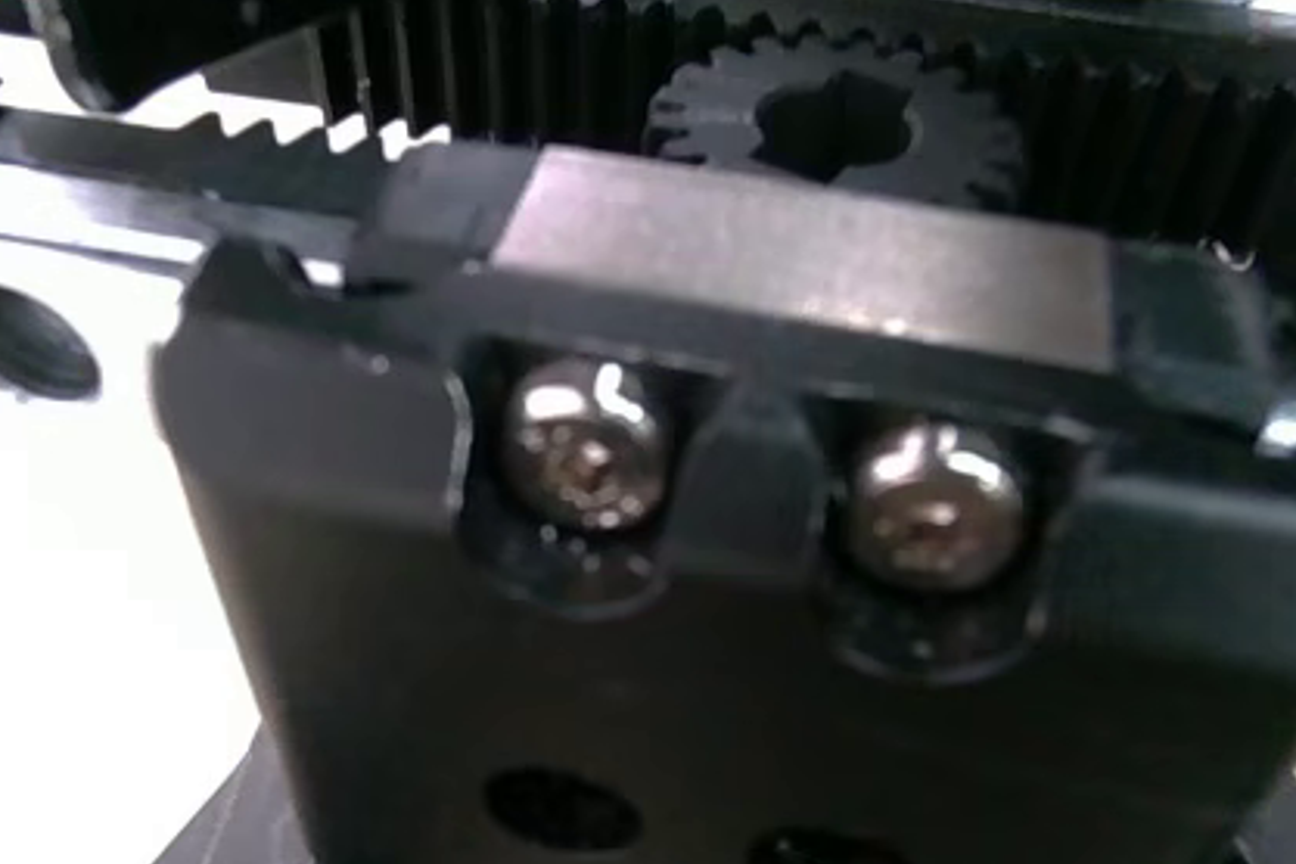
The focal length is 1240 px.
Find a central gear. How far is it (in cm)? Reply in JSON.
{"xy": [850, 116], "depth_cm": 5.5}
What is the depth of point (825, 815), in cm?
4.7
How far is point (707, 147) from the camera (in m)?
0.051
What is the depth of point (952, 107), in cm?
5.2
